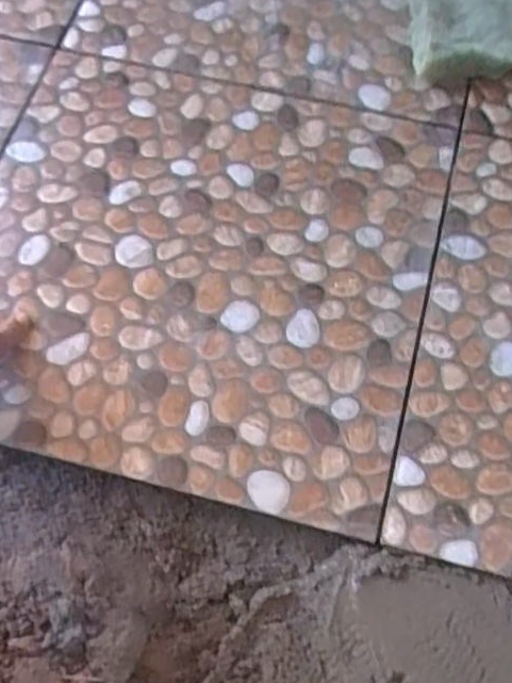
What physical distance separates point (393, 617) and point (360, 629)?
2.5 cm

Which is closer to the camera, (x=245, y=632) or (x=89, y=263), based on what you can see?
(x=245, y=632)

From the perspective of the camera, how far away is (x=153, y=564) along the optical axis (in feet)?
1.611

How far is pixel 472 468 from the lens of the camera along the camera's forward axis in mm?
504

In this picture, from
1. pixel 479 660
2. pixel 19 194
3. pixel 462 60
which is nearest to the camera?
pixel 479 660

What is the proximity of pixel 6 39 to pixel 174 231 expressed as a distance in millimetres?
290

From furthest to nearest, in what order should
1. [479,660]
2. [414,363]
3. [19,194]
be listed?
[19,194] → [414,363] → [479,660]

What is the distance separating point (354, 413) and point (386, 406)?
0.026 meters

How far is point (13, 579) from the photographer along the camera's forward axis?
49.1cm

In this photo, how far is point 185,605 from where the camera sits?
0.482 m

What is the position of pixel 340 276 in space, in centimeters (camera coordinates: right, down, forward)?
(7.1, -5.3, 57.9)

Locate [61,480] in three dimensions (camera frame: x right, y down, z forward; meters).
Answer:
(-0.152, 0.109, 0.521)

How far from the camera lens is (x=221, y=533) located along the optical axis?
19.82 inches

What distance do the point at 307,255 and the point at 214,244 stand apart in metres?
0.079

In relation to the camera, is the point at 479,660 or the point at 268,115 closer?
the point at 479,660

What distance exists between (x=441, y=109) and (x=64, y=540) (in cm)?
52.0

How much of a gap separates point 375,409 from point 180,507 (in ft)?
0.555

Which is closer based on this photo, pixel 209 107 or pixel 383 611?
pixel 383 611

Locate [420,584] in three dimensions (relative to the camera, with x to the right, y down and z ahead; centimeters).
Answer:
(11.8, 17.3, 46.9)

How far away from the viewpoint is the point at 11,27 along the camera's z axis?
2.323 feet

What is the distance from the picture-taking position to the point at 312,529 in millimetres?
495

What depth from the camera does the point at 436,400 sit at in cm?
52.8

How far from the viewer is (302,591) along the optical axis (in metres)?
0.479
